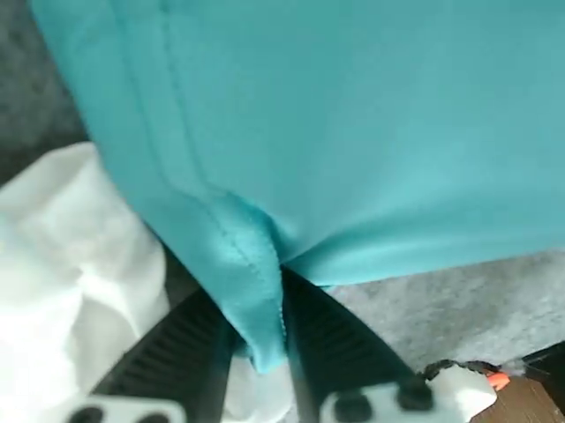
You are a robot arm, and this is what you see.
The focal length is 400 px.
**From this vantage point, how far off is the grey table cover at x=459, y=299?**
17.4 cm.

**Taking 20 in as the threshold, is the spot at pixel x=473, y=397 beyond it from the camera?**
No.

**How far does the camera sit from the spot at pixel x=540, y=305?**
20.3 cm.

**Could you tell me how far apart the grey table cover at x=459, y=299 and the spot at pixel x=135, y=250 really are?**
14.3 cm.

